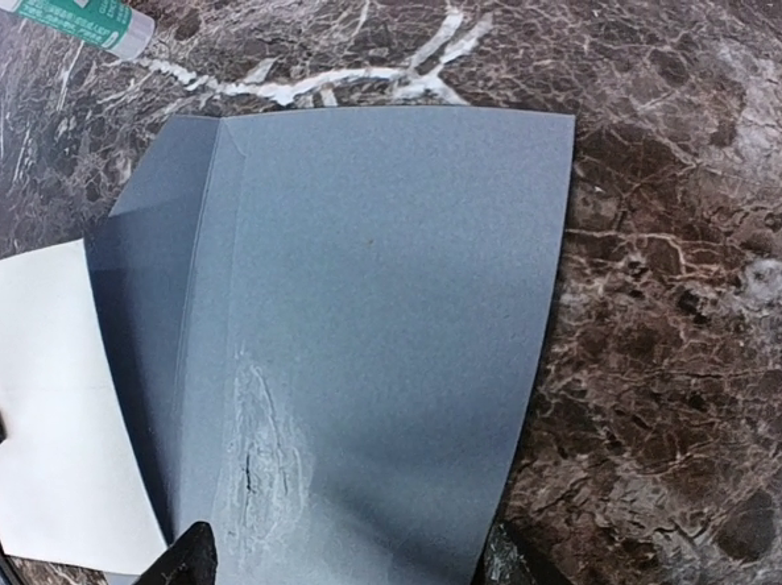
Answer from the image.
Which side of the grey envelope at (325,282), right or left in the image, would need padding to protect it from a sideways knock against the white-and-teal cylindrical glue stick at (107,25)?

Left.

If this picture were rotated 180 degrees, would the white-and-teal cylindrical glue stick at (107,25) end up to the right or left of the grey envelope at (325,282)?

Right.

